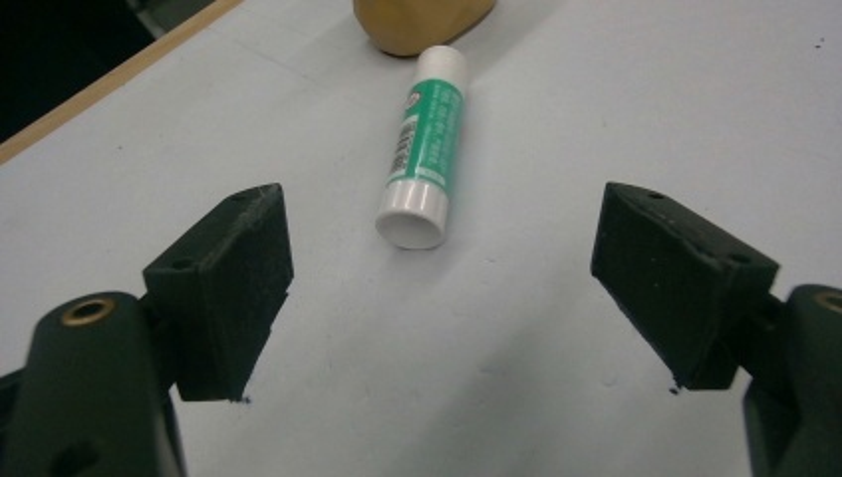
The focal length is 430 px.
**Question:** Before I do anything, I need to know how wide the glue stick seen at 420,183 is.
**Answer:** Roughly 2.3 centimetres.

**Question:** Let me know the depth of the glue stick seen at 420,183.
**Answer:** Roughly 15.5 centimetres.

